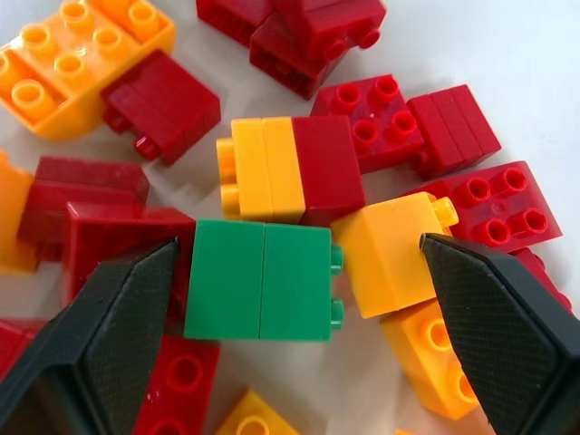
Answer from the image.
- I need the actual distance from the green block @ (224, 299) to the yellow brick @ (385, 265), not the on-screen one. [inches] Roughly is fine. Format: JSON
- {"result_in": 2}
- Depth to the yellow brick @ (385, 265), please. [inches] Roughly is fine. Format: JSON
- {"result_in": 4}
